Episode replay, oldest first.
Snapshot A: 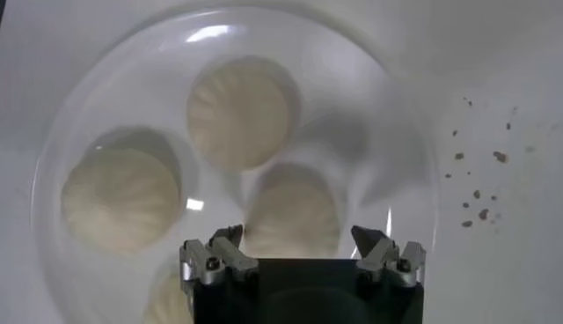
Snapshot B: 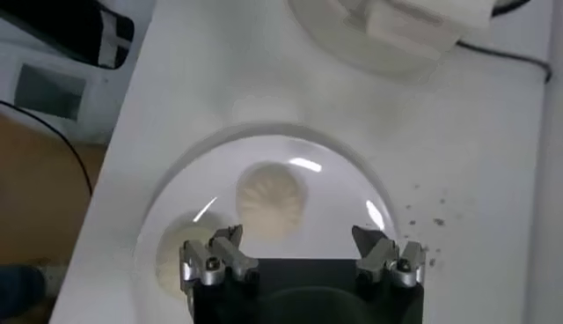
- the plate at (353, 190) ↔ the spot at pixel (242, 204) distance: 142 mm
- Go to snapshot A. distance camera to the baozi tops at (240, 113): 237 mm
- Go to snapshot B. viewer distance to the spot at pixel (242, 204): 358 mm
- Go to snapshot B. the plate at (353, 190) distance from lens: 369 mm
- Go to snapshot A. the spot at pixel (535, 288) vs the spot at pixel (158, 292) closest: the spot at pixel (158, 292)
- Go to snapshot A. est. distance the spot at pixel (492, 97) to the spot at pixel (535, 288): 194 mm
